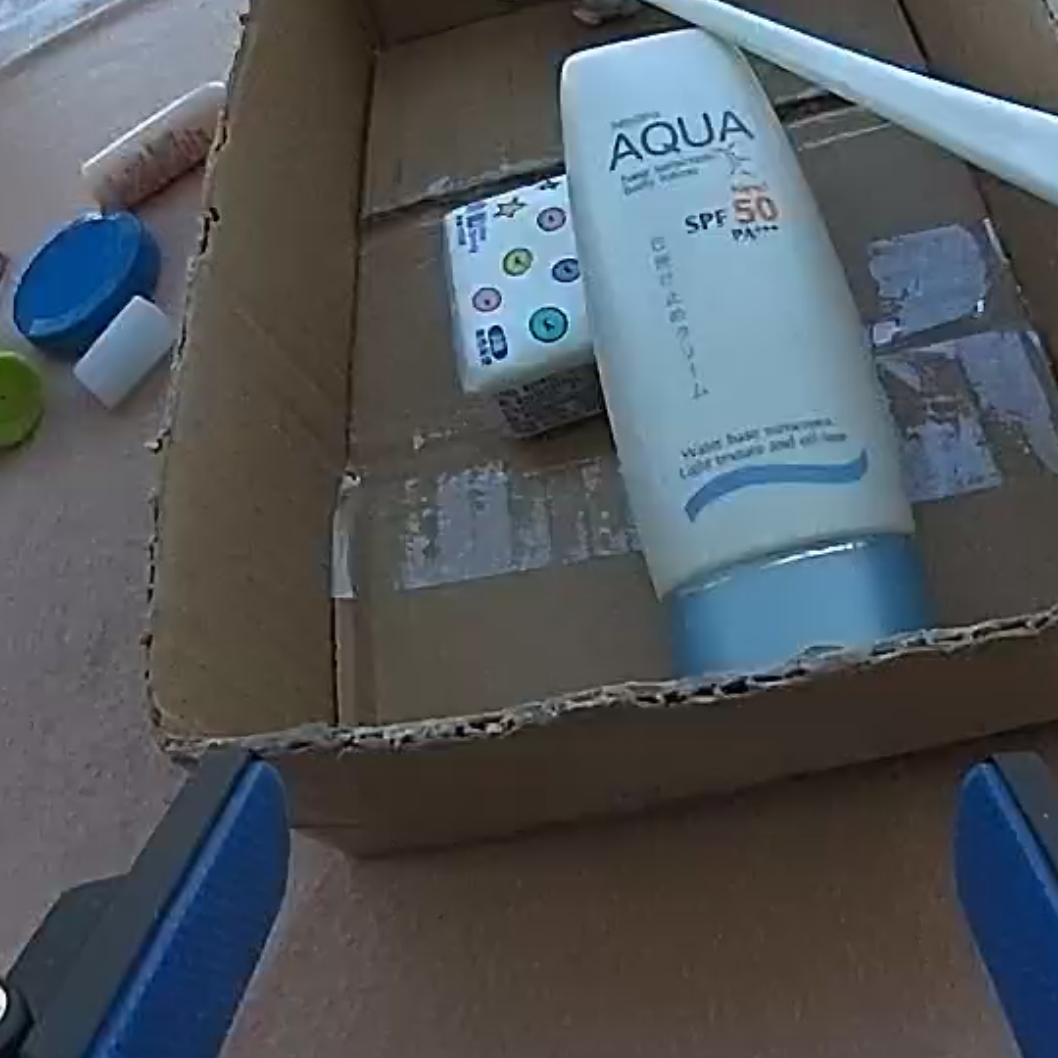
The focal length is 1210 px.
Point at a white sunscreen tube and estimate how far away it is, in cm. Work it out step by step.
Position in the image: (733, 361)
Opposite edges: (600, 375), (857, 320)
Size in the image = √((857 − 600)² + (375 − 320)²) = 263 px
Actual size ≈ 4.6 cm
Distance = focal length × actual size ÷ size in the image = 1210 × 4.6 ÷ 263 = 21.2 cm
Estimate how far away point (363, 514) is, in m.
0.26
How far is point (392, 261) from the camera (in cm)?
30.5
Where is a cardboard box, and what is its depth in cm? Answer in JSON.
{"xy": [408, 600], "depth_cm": 24.4}
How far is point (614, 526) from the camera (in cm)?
24.1
